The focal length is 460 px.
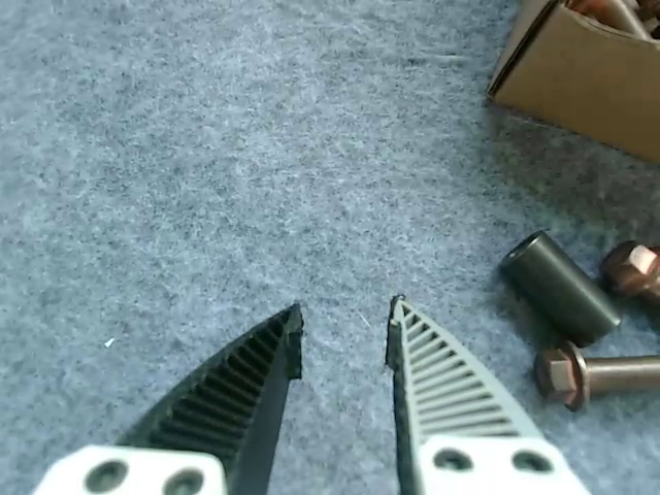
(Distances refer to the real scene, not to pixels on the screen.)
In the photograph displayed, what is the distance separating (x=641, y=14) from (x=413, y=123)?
8.9 centimetres

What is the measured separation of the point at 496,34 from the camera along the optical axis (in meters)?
0.171

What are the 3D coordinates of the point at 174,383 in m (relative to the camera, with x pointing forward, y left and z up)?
(0.144, 0.048, -0.042)

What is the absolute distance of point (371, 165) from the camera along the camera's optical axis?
15.9cm

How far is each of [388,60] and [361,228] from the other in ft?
0.208

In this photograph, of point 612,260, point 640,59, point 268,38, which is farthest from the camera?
point 268,38

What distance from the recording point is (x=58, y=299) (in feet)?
0.489

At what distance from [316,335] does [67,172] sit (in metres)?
0.100

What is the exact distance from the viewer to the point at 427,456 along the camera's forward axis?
0.250 feet

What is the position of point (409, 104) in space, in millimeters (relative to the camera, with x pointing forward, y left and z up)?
(164, -28, 50)

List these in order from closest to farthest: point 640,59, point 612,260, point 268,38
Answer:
1. point 640,59
2. point 612,260
3. point 268,38

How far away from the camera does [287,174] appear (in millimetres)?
159

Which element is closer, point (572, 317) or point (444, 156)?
point (572, 317)

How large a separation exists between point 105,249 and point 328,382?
8.4cm

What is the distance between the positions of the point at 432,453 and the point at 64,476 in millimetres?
57

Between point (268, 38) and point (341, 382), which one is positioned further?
point (268, 38)

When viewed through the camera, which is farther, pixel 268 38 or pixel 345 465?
pixel 268 38

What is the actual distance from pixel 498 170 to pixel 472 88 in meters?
0.032

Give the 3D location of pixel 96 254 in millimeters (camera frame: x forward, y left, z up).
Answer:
(152, 76, -2)

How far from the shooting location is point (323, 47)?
0.555 feet

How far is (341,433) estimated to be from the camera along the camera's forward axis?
0.463 feet

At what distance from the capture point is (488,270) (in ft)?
0.498

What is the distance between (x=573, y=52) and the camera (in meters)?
0.129
